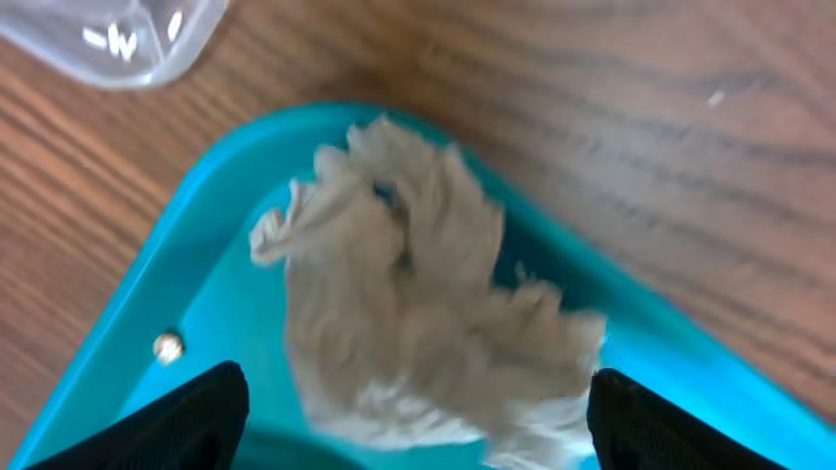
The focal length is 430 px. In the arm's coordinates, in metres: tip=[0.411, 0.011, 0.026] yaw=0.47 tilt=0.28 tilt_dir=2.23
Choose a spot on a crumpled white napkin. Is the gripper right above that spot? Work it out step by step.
Crumpled white napkin: at (418, 300)
Going straight down, the gripper lands at: (416, 373)
Offset right in the image ≈ 0.000 m
Offset up in the image ≈ 0.016 m
Image right, in the arm's axes = (cos(yaw), sin(yaw)) = (cos(0.47), sin(0.47)) = (0.892, 0.453)
Image up, in the arm's axes = (-sin(yaw), cos(yaw)) = (-0.453, 0.892)
Move = offset right × image right + offset up × image up = 0.000 × (0.892, 0.453) + 0.016 × (-0.453, 0.892) = (-0.007, 0.014) m
Goal = tip + move = (0.411, 0.011) + (-0.007, 0.014) = (0.404, 0.025) m
Distance to move = √((-0.007)² + 0.014²) = 0.016 m
Lined up (within 0.02 m)? 0.016 < 0.02, so yes
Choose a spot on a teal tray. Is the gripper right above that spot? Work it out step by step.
Teal tray: at (196, 342)
Going straight down, the gripper lands at: (416, 373)
Offset right in the image ≈ -0.069 m
Offset up in the image ≈ -0.006 m (as if seen from straight overhead; perspective puts the point's pixel above the landing spot)
Image right, in the arm's axes = (cos(yaw), sin(yaw)) = (cos(0.47), sin(0.47)) = (0.892, 0.453)
Image up, in the arm's axes = (-sin(yaw), cos(yaw)) = (-0.453, 0.892)
Move = offset right × image right + offset up × image up = -0.069 × (0.892, 0.453) + (-0.006) × (-0.453, 0.892) = (-0.059, -0.037) m
Goal = tip + move = (0.411, 0.011) + (-0.059, -0.037) = (0.352, -0.026) m
Distance to move = √((-0.059)² + (-0.037)²) = 0.070 m
Lined up (within 0.02 m)? 0.070 ≥ 0.02, so no
